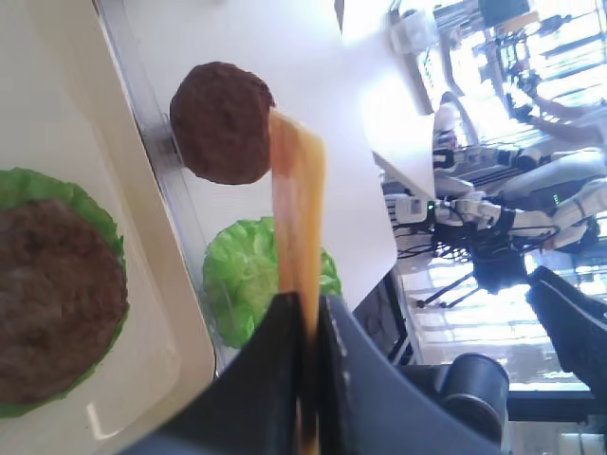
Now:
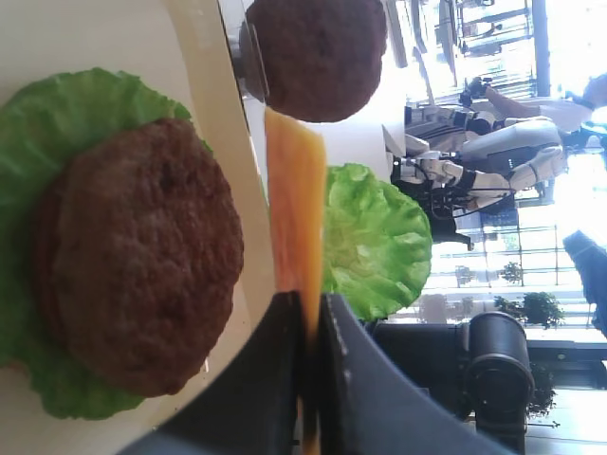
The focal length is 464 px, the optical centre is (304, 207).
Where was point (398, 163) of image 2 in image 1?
[432, 207]
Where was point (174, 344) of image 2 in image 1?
[36, 366]
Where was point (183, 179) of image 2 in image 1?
[54, 243]
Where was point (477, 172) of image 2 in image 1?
[517, 211]
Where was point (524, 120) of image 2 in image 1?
[571, 153]
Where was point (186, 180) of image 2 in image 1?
[57, 243]
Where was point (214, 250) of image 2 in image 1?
[90, 295]
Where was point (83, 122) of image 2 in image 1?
out of view
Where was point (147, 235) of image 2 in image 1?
[8, 285]
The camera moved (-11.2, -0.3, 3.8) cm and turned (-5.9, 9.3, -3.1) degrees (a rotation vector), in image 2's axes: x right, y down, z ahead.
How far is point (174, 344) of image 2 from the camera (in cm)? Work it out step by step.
Match in image 1: (36, 366)
Lens distortion: small
With the camera's turn undone = (36, 366) rotated by (5.9, -9.3, 3.1) degrees = (-74, 312)
Disparity in x = -74 - 174 = -248 px
Pixels from centre = -74 - 304 = -378 px
Depth = (focal length * move right - pixels from centre * move ahead) / disparity = (464 * (-11.2) - (-378) * 3.8) / (-248) = (-5196.8 - (-1436.4)) / (-248) = -3760.4 / (-248) = 15.2 cm
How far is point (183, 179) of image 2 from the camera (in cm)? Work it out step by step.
Match in image 1: (54, 243)
Lens distortion: small
With the camera's turn undone = (54, 243) rotated by (5.9, -9.3, 3.1) degrees = (-54, 179)
Disparity in x = -54 - 183 = -237 px
Pixels from centre = -54 - 304 = -358 px
Depth = (focal length * move right - pixels from centre * move ahead) / disparity = (464 * (-11.2) - (-358) * 3.8) / (-237) = (-5196.8 - (-1360.4)) / (-237) = -3836.4 / (-237) = 16.2 cm
